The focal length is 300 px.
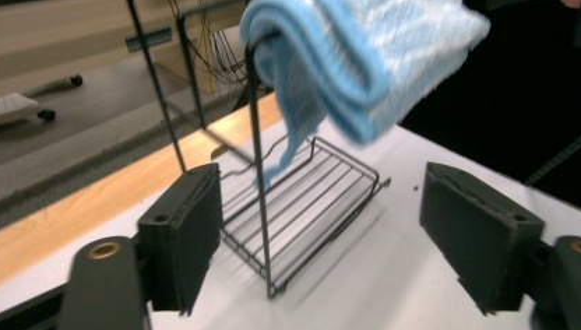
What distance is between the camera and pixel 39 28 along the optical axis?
104.3cm

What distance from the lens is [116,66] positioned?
1.900 metres

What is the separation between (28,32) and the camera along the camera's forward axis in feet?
3.367

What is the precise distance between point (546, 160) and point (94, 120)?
76.76 inches

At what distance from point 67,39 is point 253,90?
133.7cm

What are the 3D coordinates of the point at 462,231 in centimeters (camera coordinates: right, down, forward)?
(4.6, 1.8, 8.0)

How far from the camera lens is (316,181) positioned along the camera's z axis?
17.06 inches

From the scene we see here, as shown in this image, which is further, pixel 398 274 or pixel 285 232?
pixel 285 232

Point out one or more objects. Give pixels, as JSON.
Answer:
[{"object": "towel", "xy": [370, 53]}]

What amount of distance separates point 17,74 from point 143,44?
1.246 m

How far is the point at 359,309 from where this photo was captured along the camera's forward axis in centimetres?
30.6

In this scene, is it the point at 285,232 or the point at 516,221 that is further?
the point at 285,232

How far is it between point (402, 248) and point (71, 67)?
1.362 metres

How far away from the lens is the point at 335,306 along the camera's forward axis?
30.8cm

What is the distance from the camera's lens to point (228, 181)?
0.428 meters

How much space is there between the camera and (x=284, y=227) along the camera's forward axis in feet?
1.228

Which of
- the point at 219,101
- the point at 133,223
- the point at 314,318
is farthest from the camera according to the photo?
the point at 219,101

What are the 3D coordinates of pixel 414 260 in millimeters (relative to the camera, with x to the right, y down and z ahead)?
(143, 110, 349)
